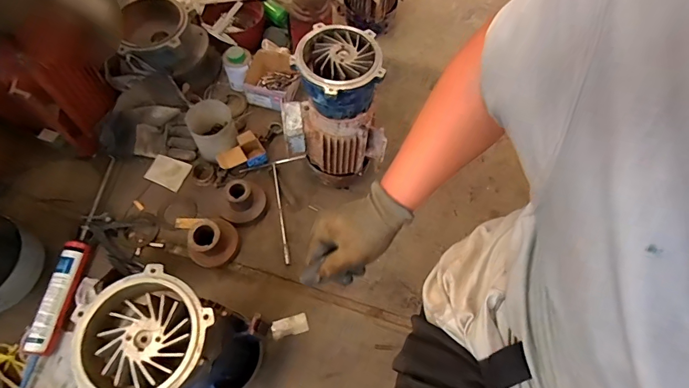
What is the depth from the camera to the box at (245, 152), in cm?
108.1
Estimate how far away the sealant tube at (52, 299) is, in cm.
89.7
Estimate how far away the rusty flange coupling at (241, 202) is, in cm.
100.1
